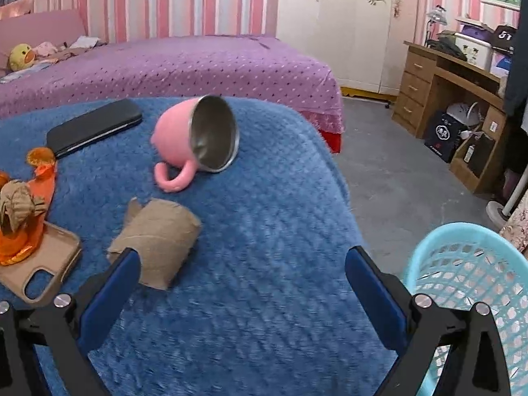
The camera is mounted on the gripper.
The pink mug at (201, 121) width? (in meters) Maybe 0.090 m.
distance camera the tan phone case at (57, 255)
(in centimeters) 15.5 cm from the camera.
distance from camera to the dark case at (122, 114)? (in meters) 0.337 m from the camera.
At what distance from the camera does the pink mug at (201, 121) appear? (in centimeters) Its depth is about 27.8 cm.
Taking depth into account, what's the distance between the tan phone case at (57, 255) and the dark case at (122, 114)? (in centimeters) Straight line: 24.2 cm.
